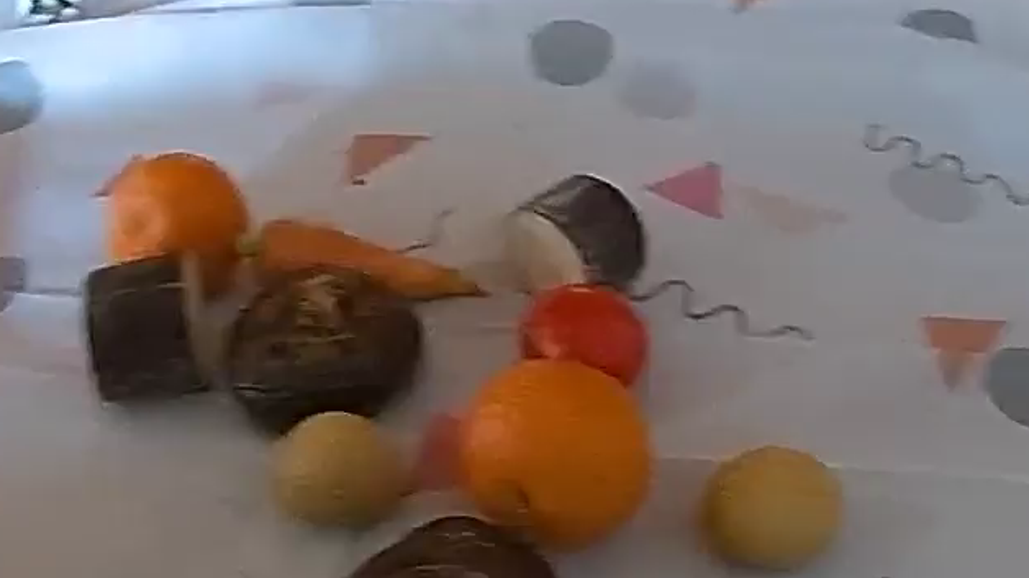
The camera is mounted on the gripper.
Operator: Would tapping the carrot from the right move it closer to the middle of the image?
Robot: no
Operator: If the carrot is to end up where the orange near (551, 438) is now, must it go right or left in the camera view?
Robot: right
